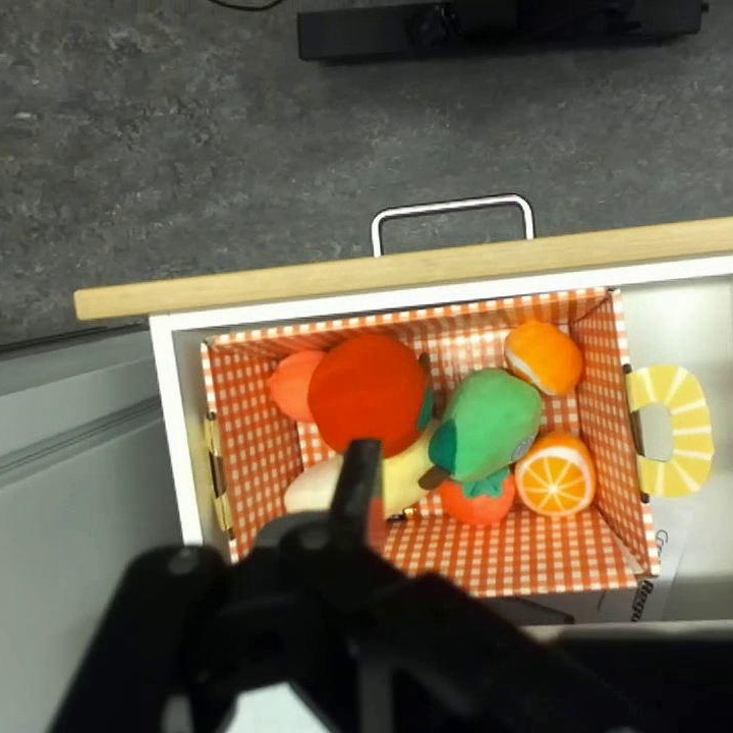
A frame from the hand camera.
Input: From the viewpoint of someone facing the lens, which side is the large red-orange round toy at [368, 378] on when compared to the green toy at [486, 434], left or right?
Output: right
Input: Could the gripper sweep through the whole right half of the photo and hit the green toy at [486, 434]?
Output: yes
